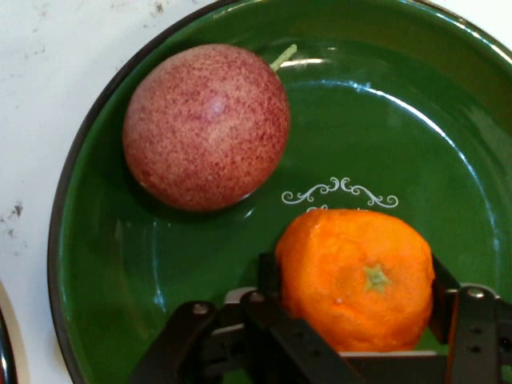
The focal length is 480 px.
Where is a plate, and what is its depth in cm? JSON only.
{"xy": [401, 119], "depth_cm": 23.5}
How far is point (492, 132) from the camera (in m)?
0.229
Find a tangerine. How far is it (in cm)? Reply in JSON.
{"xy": [360, 280], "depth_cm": 15.0}
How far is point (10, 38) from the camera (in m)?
0.228
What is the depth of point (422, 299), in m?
0.149
